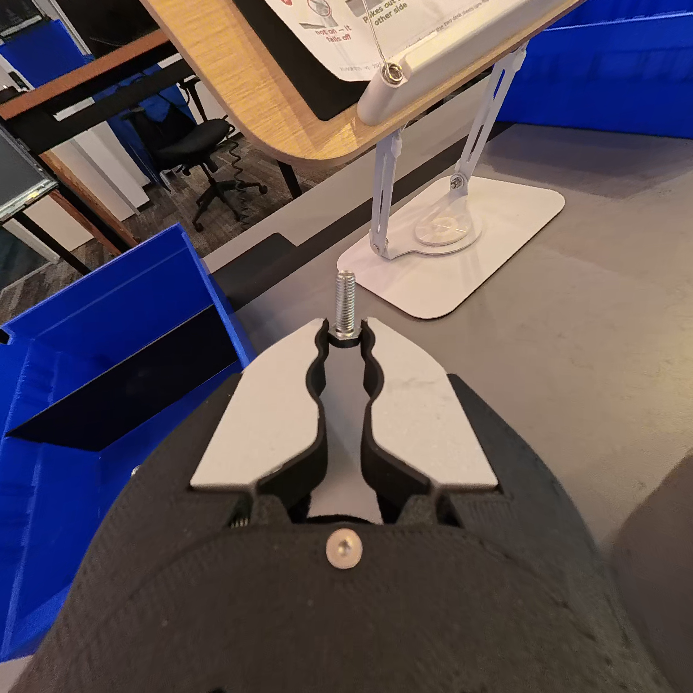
Q: the depth at the silver bolt at (345, 300)?
A: 0.115 m
Q: Does the camera see the grey table at (562, 374) at a greater distance than the point at (578, 81)? (Y/N)
A: N
Q: Quick one: depth of the point at (227, 447)?
A: 0.070 m
Q: Distance to the point at (689, 130) exceeds distance to the point at (71, 545) by how much?
A: 0.087 m
Q: How far would I have to move to get from the grey table at (562, 374) to the silver bolt at (345, 300) in a straight line?
A: 0.192 m
Q: depth from camera for the point at (673, 118)
A: 0.314 m
Q: What's the depth to the point at (453, 484)?
A: 0.063 m
